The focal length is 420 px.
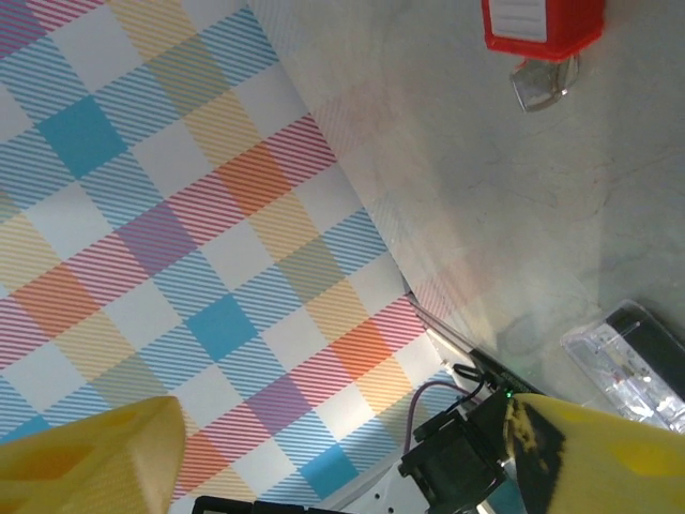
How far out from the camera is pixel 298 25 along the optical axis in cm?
42.8

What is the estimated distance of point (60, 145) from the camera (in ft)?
1.942

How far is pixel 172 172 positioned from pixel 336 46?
36.4 centimetres

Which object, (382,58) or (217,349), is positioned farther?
(217,349)

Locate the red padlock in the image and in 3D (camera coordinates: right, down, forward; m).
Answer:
[539,28], at (0.070, -0.079, 0.143)

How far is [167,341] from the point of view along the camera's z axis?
674mm

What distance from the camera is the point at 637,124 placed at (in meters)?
0.155

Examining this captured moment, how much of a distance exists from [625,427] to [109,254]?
0.686 meters

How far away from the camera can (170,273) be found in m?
0.657

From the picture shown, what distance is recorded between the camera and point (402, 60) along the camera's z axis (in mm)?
283

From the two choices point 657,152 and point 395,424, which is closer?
point 657,152

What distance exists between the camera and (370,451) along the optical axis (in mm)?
797

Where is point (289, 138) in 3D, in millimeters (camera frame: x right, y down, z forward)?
(-75, -187, 657)

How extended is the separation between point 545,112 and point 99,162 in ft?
2.001

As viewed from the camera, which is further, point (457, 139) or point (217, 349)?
point (217, 349)

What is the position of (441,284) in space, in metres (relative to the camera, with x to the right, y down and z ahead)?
(0.125, 0.031, 0.506)

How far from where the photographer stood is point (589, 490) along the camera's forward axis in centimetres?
6.1

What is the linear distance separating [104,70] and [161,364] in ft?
1.473
